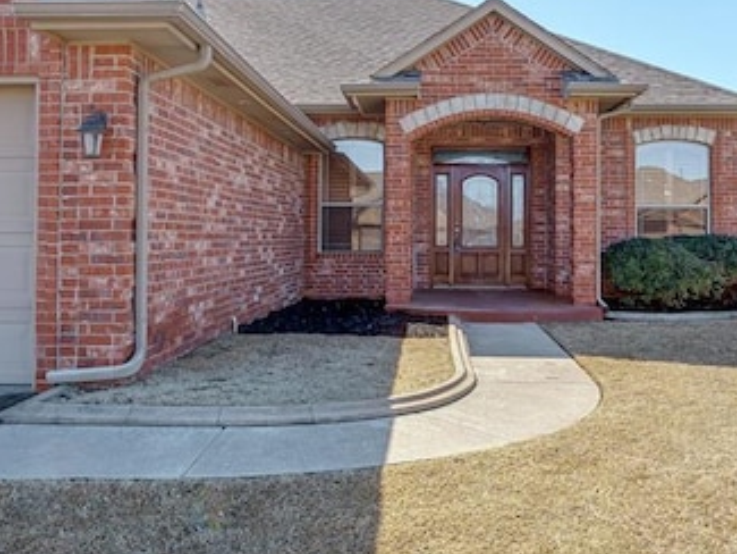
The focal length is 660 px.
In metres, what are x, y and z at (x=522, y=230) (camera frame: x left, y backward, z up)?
(-3.10, -12.91, 0.97)

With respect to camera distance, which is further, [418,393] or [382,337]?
[382,337]

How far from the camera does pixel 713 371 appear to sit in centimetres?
638

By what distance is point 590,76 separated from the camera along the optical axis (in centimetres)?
934

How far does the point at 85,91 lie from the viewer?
5517 mm

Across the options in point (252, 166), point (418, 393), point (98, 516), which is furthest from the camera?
point (252, 166)

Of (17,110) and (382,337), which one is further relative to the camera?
(382,337)

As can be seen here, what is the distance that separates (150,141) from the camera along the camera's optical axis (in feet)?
19.4

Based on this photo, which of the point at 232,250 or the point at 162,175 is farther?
the point at 232,250

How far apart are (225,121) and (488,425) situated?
5039 millimetres

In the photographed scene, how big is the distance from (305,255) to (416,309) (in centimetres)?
323

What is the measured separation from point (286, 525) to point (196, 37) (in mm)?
4012

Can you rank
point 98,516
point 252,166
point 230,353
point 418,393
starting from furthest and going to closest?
point 252,166
point 230,353
point 418,393
point 98,516

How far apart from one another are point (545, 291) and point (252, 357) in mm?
6901

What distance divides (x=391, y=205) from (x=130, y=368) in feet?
16.8

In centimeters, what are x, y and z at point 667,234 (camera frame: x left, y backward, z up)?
(-584, -1238, 85)

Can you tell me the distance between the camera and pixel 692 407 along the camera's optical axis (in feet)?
17.0

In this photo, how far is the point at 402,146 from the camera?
32.0ft

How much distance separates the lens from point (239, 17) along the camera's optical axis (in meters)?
15.6

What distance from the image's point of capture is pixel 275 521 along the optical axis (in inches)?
132

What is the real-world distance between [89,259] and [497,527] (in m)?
3.99

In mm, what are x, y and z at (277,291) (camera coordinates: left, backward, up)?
(1423, -10604, -182)

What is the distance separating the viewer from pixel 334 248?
40.9 feet
